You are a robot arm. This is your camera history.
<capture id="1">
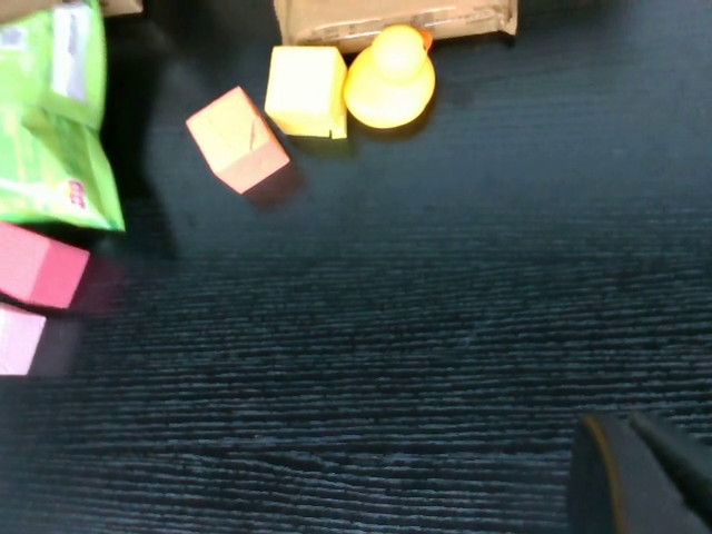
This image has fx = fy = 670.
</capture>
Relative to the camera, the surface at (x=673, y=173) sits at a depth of 35 cm.
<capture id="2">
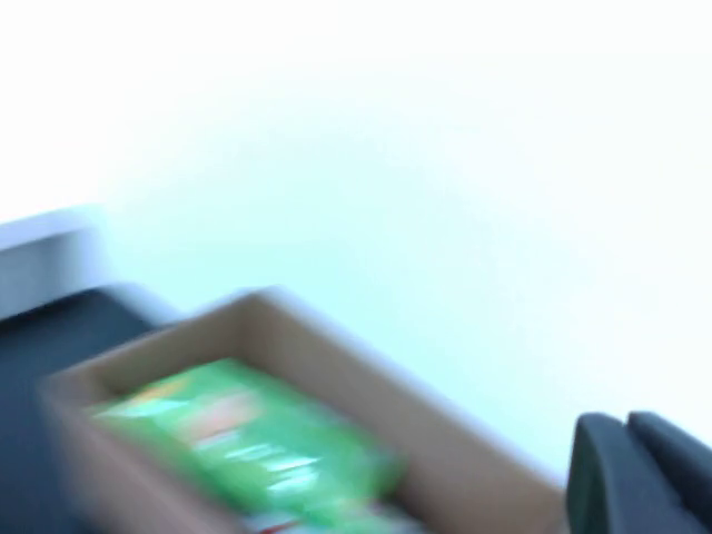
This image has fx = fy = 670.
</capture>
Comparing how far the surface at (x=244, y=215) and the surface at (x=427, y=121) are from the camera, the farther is the surface at (x=244, y=215).
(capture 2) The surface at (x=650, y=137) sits 38 cm from the camera.
